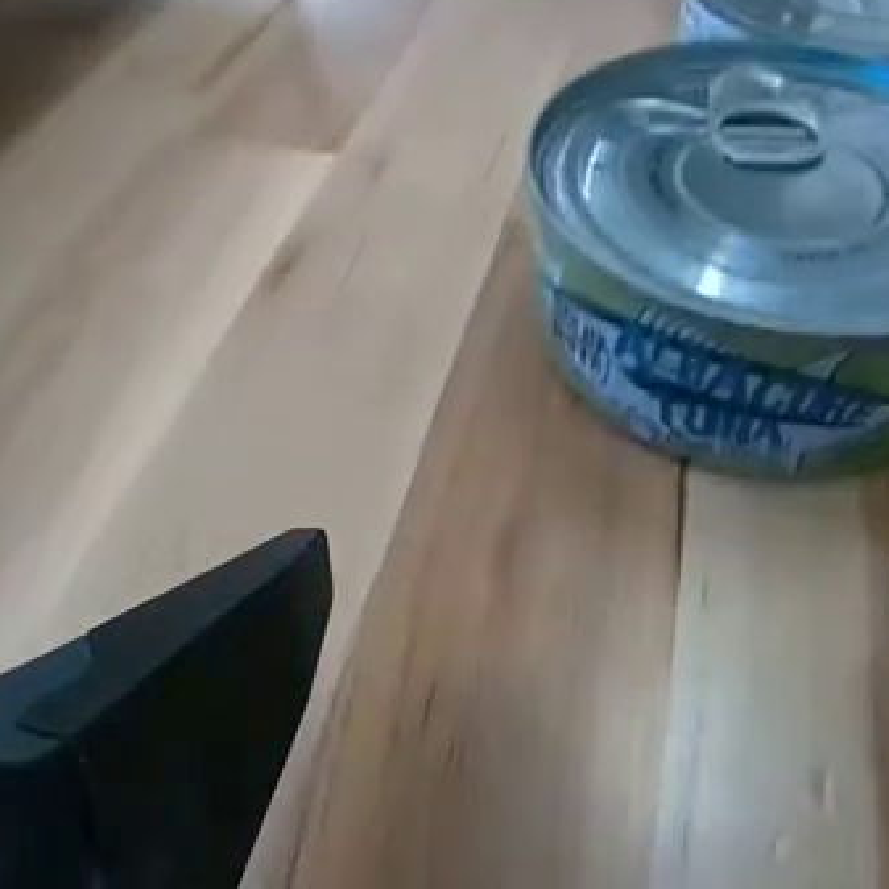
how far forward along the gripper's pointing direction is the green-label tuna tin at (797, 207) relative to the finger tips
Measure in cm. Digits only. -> 3.7
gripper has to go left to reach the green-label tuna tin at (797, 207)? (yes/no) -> No
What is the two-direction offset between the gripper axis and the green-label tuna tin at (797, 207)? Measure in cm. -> 2.7 to the right; 4.2 up
